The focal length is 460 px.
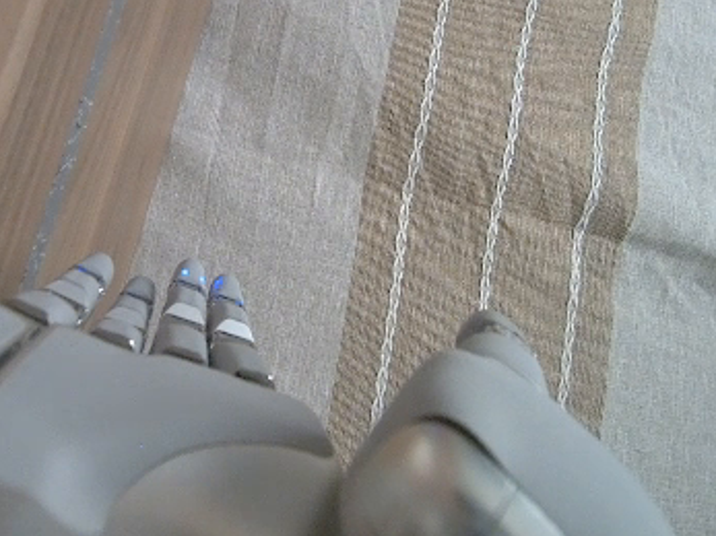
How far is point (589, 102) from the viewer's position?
0.64 m

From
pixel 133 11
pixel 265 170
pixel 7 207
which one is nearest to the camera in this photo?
pixel 7 207

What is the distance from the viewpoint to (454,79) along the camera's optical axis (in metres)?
0.59

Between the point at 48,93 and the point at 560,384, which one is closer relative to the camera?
the point at 48,93

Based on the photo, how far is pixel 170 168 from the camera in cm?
49.1

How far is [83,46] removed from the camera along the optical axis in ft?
0.69

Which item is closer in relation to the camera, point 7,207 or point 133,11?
point 7,207

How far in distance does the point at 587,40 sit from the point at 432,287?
0.35 meters

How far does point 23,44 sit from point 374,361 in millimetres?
456

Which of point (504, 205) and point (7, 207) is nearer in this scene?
point (7, 207)

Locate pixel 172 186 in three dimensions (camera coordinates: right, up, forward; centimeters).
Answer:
(-21.3, 8.6, 49.1)

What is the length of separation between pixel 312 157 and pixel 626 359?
1.429 feet

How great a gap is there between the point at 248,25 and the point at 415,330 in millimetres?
390

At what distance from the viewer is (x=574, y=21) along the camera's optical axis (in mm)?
640

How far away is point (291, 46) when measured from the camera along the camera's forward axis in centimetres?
53.9

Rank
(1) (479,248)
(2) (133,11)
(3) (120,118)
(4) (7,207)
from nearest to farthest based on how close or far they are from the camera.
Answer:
(4) (7,207) → (2) (133,11) → (3) (120,118) → (1) (479,248)

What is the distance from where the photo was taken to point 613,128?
644 mm

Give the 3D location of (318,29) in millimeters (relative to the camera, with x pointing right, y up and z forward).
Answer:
(-49, 267, 548)

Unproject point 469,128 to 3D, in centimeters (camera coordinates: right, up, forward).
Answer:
(12.6, 15.5, 58.8)

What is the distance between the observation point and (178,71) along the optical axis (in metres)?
0.44

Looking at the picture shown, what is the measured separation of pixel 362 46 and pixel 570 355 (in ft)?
1.38

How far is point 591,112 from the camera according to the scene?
63.6 cm

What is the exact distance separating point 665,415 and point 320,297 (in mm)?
433
